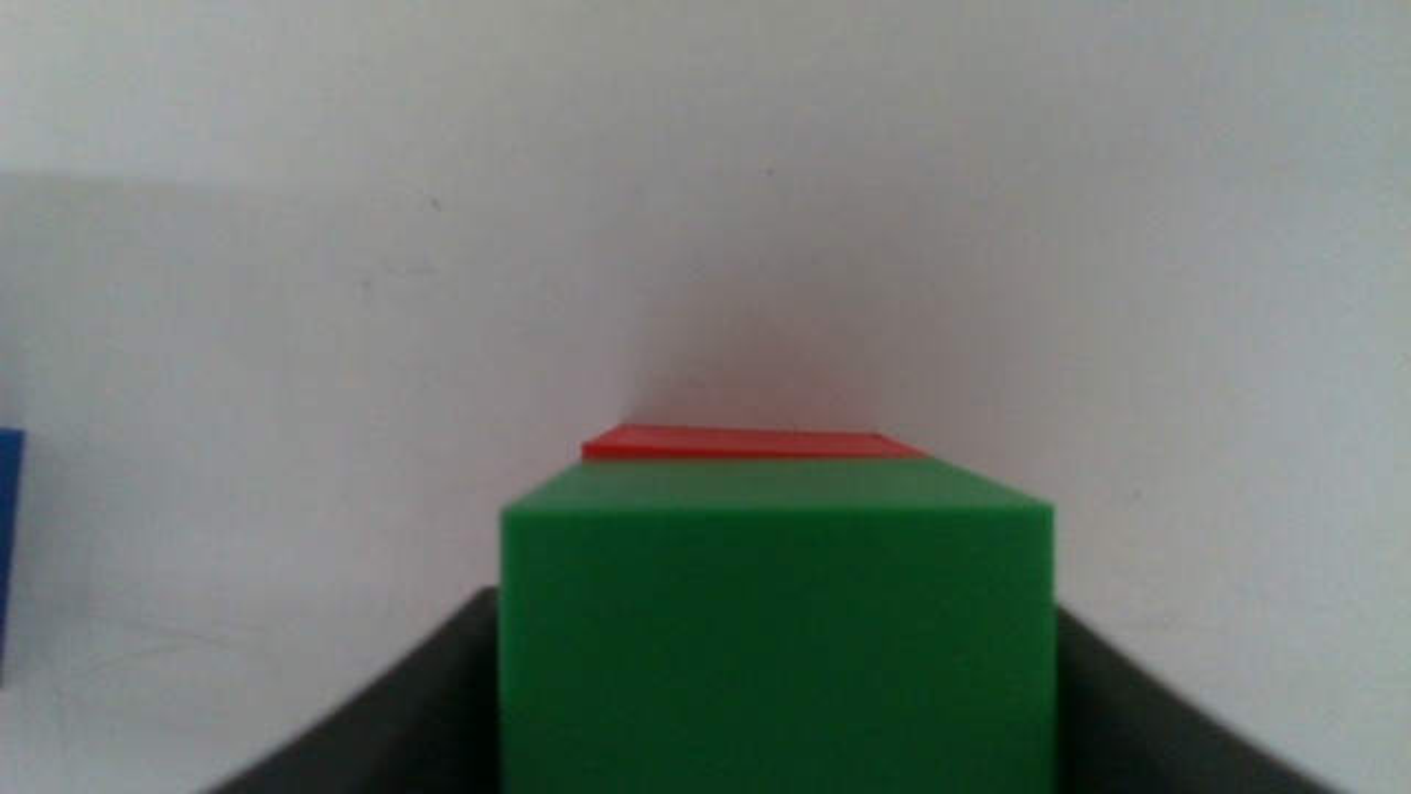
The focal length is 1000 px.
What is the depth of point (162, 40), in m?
0.188
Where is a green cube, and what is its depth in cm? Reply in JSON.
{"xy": [777, 616], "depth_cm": 9.2}
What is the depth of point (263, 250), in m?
0.189
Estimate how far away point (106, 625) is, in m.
0.193
